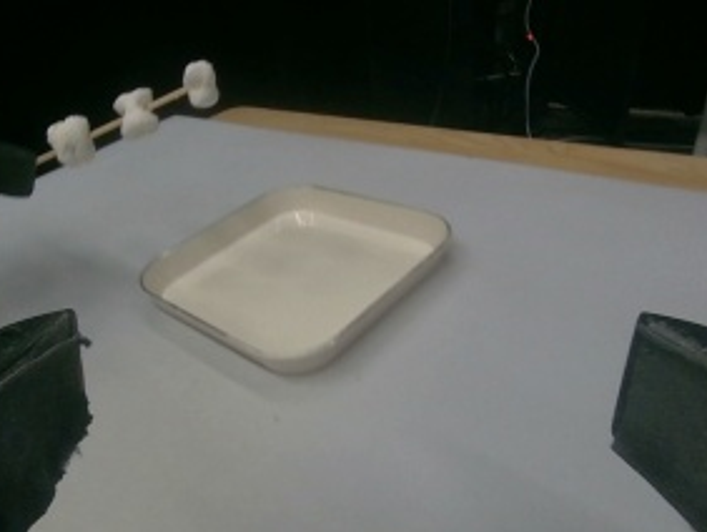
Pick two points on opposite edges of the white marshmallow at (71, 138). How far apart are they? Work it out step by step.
True size ≈ 2.2 cm
Edges: (63, 122), (83, 162)
Size in the image = √((83 − 63)² + (162 − 122)²) = 45 px
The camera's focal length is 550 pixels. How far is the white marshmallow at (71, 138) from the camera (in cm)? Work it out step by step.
Depth = focal length × true size / size in the image = 550 × 2.2 / 45 = 26.9 cm
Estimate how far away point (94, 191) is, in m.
0.521
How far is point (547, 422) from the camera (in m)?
0.218
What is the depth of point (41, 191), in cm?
54.8
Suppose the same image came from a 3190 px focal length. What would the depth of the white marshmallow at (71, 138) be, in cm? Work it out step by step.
Depth = focal length × true size / size in the image = 3190 × 2.2 / 45 = 156.0 cm
